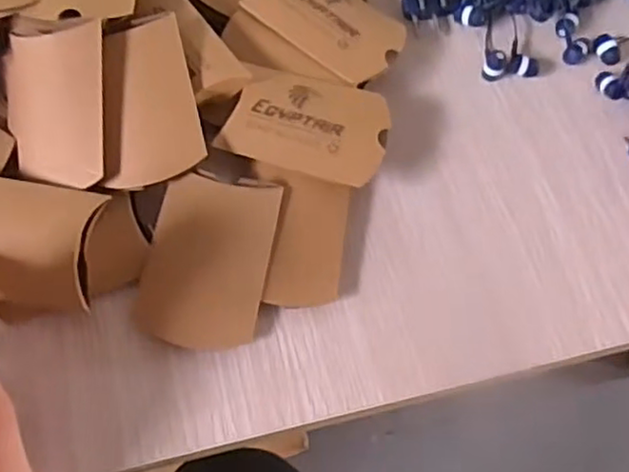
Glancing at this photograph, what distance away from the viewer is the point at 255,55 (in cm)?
35.9

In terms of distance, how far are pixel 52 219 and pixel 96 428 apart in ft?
0.319

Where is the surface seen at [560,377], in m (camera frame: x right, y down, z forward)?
(0.382, 0.220, 1.057)

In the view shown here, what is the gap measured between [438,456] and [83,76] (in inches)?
33.93

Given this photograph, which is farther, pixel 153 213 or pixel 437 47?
pixel 437 47

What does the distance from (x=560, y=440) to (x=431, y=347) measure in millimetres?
820

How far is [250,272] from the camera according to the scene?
318 mm

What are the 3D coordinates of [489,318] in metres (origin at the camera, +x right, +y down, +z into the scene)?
(0.087, 0.041, 0.336)

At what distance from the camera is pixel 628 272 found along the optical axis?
13.95 inches

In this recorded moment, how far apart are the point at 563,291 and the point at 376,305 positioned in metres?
0.097

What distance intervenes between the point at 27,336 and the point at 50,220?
0.184 feet

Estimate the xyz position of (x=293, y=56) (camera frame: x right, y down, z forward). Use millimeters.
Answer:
(-11, -97, 362)

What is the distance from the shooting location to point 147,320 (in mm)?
312

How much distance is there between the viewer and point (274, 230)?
32.5cm

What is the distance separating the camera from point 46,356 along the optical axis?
0.306 m

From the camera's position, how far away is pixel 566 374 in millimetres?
1060

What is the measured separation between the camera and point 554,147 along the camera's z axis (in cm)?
38.4

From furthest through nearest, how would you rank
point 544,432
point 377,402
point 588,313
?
point 544,432, point 588,313, point 377,402

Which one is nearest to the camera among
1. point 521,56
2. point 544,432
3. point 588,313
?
point 588,313

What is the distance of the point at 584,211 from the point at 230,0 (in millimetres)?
228

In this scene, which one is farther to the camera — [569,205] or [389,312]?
[569,205]

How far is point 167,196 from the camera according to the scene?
0.323 metres
